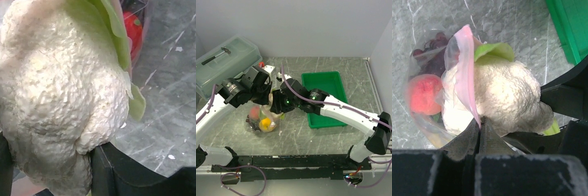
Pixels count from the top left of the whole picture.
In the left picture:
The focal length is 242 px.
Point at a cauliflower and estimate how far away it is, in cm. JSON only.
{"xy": [57, 81], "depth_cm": 9.9}
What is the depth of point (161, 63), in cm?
31.8
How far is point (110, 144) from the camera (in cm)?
11.0
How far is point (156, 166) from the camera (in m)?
0.334
